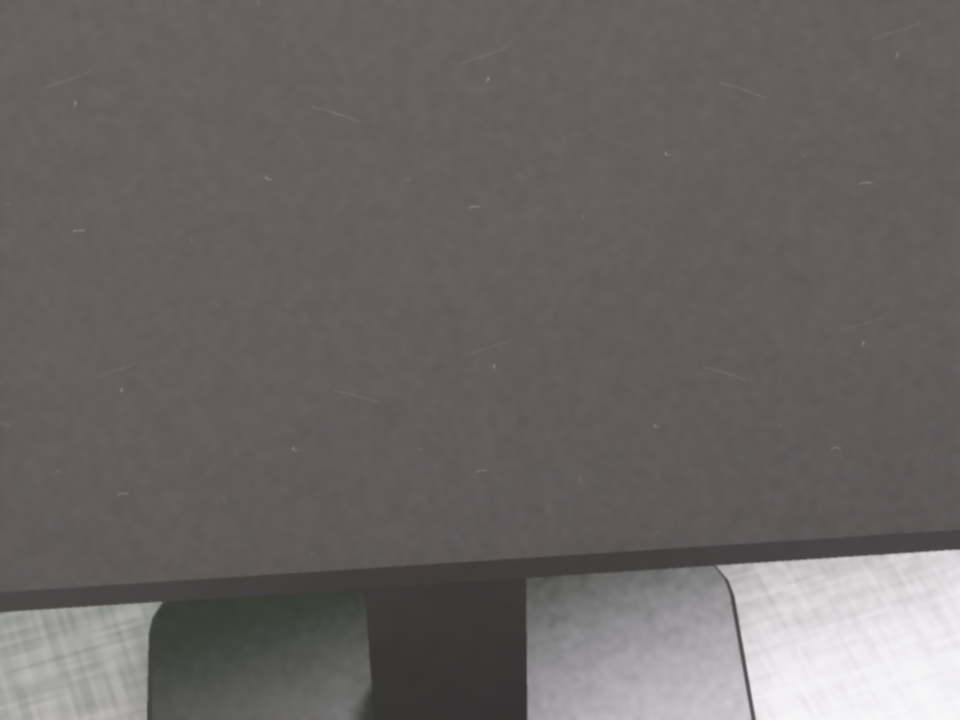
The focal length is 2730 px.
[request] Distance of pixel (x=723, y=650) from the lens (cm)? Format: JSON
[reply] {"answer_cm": 100.7}
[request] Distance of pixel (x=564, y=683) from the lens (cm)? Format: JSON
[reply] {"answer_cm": 99.8}
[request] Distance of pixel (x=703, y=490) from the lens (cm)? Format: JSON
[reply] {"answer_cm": 88.6}
